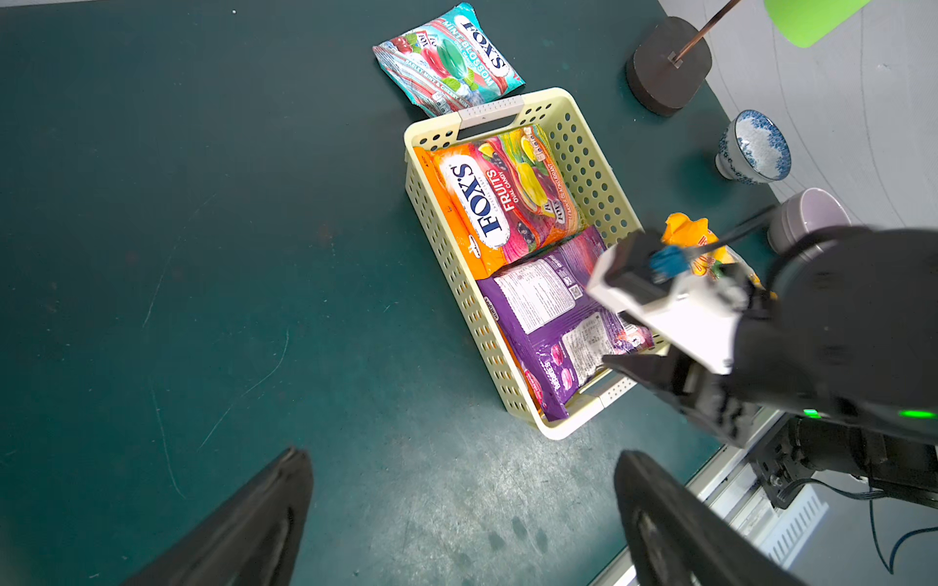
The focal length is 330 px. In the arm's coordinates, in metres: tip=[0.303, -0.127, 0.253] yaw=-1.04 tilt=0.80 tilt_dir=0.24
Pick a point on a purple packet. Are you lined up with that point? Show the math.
Purple packet: pixel (562, 330)
Spot straight below the gripper: (392, 412)
Error right in the picture: about 0.144 m
Error up in the picture: about 0.069 m
Picture right, in the arm's axes = (cos(yaw), sin(yaw)) = (cos(-1.04), sin(-1.04)) = (0.506, -0.862)
Picture up, in the arm's axes = (-sin(yaw), cos(yaw)) = (0.862, 0.506)
Move = error right * picture right + error up * picture up = 0.144 * (0.506, -0.862) + 0.069 * (0.862, 0.506) = (0.132, -0.089) m
New position = tip + move = (0.303, -0.127) + (0.132, -0.089) = (0.435, -0.216) m
Distance to move = sqrt(0.132^2 + (-0.089)^2) = 0.159 m
Lined up (within 0.02 m)? 0.159 >= 0.02, so no
